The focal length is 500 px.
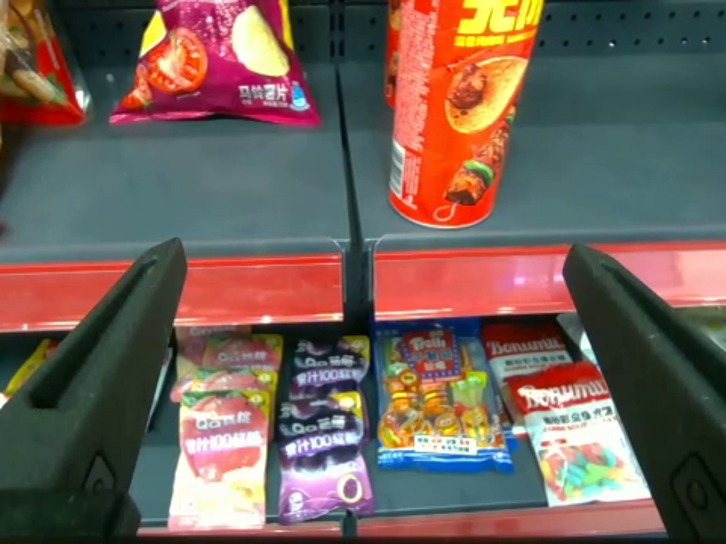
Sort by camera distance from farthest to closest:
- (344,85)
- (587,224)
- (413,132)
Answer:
(344,85) > (587,224) > (413,132)

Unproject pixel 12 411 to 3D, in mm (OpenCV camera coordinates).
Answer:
(-53, 21, 72)

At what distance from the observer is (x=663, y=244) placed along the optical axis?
0.969 feet

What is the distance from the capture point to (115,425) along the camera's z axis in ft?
0.27

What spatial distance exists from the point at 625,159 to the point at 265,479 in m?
0.50

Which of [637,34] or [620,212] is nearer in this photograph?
[620,212]

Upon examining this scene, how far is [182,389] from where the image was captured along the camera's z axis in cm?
64.7

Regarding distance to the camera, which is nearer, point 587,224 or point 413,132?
point 413,132

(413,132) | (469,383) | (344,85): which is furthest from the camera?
(469,383)

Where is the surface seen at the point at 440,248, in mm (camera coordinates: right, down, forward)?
(45, -13, 287)

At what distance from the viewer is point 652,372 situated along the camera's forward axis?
0.09 meters

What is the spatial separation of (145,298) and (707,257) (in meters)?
0.32

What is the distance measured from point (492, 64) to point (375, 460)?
1.604 ft

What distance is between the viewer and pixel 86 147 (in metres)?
0.36

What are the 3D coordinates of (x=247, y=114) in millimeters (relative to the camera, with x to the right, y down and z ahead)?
(-90, -124, 387)

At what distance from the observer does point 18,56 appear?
1.205 feet

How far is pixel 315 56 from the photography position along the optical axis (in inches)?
19.13

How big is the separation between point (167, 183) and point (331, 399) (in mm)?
400

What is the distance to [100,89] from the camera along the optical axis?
0.44 m

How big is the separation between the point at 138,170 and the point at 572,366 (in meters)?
0.58

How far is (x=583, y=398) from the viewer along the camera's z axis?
0.64m

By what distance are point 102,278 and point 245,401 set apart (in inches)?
15.23
